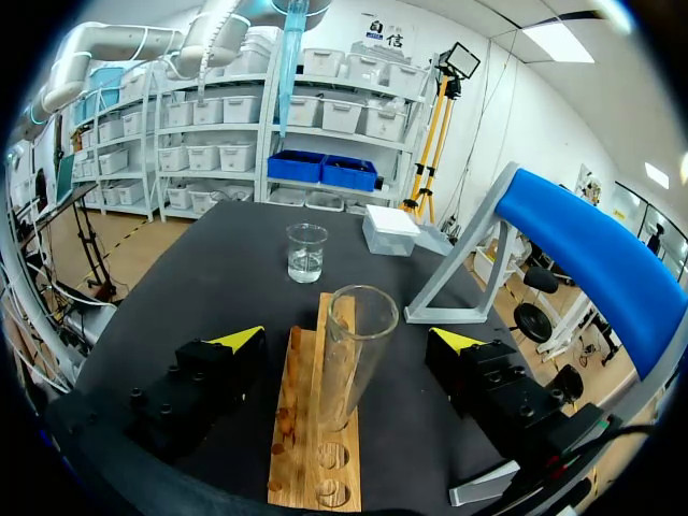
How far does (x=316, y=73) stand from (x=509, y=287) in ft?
8.505

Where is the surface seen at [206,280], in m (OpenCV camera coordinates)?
(-0.240, 0.049, 0.329)

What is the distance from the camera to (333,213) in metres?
0.647

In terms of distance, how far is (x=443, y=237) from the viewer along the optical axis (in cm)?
56.2

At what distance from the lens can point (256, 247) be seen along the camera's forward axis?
0.436 metres

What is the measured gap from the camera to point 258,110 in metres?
1.532

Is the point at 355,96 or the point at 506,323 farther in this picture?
the point at 355,96

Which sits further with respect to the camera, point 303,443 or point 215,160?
point 215,160

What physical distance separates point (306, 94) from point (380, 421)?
87.40 inches

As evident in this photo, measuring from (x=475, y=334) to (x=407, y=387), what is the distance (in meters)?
0.171

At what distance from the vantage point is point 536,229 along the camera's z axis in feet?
0.553

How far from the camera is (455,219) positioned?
240.1 centimetres

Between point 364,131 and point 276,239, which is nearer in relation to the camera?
point 276,239

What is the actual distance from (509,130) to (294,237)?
2.890 meters

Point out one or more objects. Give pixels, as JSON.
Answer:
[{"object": "wooden rack", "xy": [303, 431]}, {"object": "test tube", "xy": [357, 334]}]

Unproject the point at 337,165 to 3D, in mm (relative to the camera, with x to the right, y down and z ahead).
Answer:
(-104, -771, 1923)

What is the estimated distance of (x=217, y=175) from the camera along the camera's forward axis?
63.81 inches

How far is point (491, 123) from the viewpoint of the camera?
187.7 cm
